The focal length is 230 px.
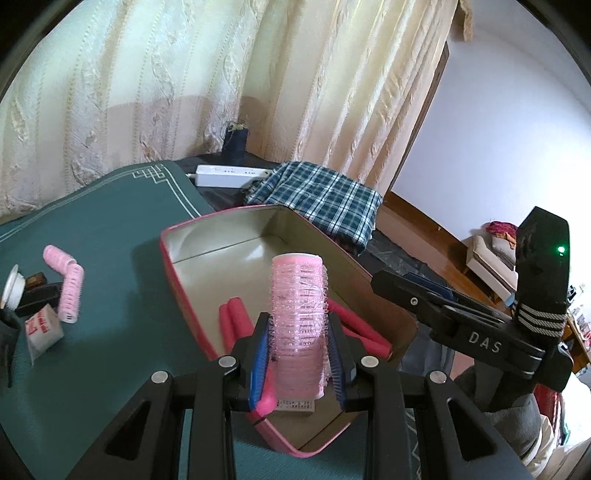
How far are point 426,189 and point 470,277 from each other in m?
1.055

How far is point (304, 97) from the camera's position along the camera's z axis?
443 millimetres

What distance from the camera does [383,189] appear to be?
138.9cm

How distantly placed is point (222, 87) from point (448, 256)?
8.007ft

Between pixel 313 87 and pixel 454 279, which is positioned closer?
pixel 313 87

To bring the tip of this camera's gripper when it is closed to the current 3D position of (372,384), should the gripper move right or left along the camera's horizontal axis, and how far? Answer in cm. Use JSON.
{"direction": "right", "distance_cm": 2.7}

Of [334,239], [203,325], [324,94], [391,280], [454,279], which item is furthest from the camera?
[454,279]

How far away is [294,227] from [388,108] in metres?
0.951

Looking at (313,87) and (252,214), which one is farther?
(313,87)

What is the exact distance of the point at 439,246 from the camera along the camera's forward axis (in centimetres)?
210.6

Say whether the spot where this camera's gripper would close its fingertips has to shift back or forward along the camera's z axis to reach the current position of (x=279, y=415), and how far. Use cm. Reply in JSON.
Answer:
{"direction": "forward", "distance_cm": 3.5}

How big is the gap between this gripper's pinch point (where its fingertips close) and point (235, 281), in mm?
151

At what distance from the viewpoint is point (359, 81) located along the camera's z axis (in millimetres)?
546

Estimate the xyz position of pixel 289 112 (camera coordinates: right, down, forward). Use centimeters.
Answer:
(-2.1, -35.7, 47.1)

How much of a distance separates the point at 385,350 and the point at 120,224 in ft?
1.289

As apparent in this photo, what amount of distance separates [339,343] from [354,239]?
0.783 feet

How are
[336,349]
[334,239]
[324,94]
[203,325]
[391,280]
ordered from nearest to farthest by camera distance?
[336,349] < [391,280] < [203,325] < [334,239] < [324,94]

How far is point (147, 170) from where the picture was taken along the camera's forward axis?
36.7 cm

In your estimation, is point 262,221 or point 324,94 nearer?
point 262,221

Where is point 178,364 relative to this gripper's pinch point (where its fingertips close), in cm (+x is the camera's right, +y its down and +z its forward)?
(-11.2, 6.3, 4.4)

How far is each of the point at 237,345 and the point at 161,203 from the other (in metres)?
0.333

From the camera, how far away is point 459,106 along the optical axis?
1425 millimetres

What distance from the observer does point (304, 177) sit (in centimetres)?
38.7

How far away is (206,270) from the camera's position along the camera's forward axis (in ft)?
0.855

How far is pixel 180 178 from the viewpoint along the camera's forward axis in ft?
1.240

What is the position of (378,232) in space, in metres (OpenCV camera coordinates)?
(0.162, -0.055, 0.441)

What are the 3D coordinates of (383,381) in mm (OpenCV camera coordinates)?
(29, 42, 66)
